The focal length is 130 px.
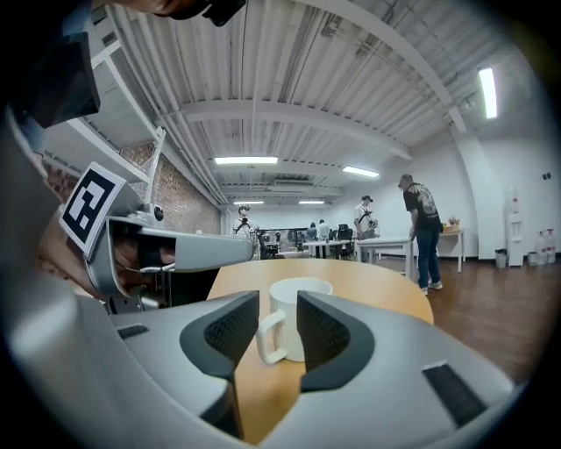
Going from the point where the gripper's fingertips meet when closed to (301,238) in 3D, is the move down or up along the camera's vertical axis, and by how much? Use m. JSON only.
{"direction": "down", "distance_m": 0.474}

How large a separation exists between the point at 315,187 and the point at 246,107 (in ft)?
12.320

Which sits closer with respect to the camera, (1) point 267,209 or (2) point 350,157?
(2) point 350,157

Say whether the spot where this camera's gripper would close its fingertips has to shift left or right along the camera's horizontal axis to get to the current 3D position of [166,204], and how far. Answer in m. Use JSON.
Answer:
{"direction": "left", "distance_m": 1.846}

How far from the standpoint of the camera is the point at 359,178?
3.829 metres

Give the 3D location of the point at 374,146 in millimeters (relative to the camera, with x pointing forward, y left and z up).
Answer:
(2542, -2339, 1902)

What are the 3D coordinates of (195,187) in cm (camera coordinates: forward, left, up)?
(295.3, 210.7, 92.4)

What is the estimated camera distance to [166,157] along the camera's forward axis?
167.7cm

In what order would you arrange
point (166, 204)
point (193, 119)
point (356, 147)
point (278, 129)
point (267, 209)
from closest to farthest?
point (193, 119)
point (166, 204)
point (278, 129)
point (356, 147)
point (267, 209)

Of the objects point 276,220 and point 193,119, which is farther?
point 276,220

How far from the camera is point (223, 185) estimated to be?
13.800 feet

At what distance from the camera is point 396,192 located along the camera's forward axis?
2.939m

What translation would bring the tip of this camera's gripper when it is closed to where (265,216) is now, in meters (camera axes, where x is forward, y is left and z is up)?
(4.565, 0.478, 0.328)

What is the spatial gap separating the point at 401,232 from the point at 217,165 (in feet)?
17.017

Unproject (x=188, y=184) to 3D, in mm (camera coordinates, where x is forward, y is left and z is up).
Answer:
(2581, 2041, 885)

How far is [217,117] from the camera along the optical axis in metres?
1.483

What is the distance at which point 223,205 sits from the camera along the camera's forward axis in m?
4.585

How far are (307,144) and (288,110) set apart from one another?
3.811 ft

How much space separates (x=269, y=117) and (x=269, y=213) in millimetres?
3311

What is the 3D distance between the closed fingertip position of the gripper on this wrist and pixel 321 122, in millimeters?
2414

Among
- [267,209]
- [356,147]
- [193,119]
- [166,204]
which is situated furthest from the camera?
[267,209]

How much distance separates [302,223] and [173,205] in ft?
13.369

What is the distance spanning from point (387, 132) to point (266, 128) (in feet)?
8.381

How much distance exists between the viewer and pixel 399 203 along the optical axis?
2902mm

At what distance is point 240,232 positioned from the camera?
2763 mm

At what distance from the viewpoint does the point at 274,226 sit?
15.436 feet
